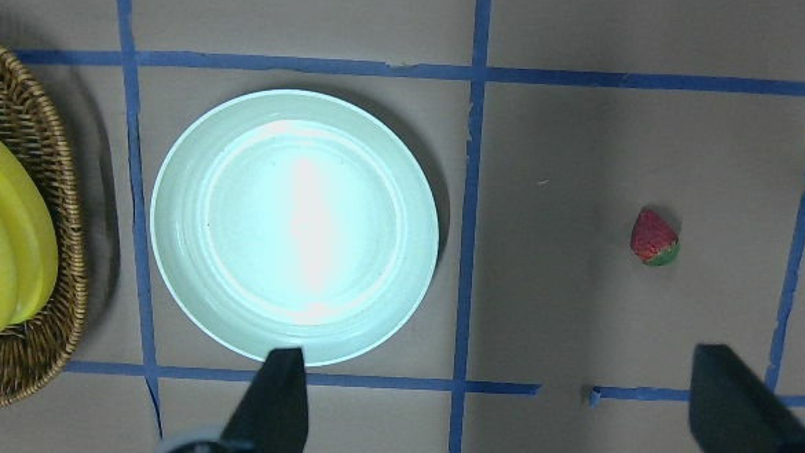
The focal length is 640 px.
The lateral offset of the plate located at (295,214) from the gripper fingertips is 13 centimetres to the left.
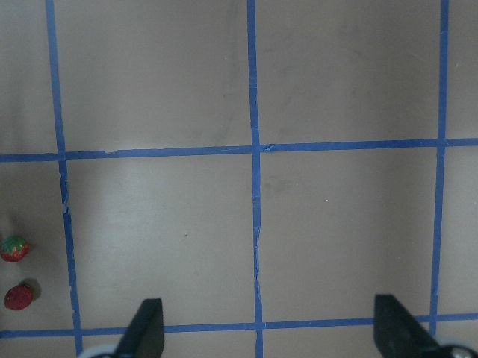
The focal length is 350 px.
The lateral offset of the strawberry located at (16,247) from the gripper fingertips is 29 centimetres to the left.
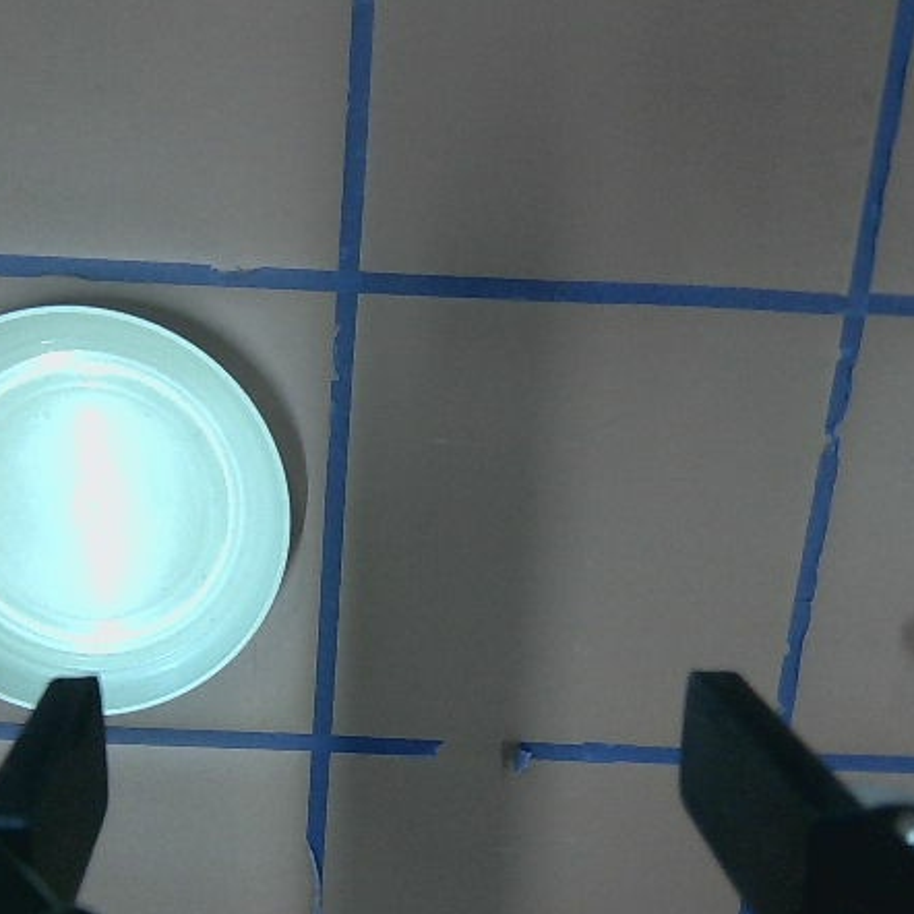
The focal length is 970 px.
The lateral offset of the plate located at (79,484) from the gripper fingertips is 14 centimetres to the left.
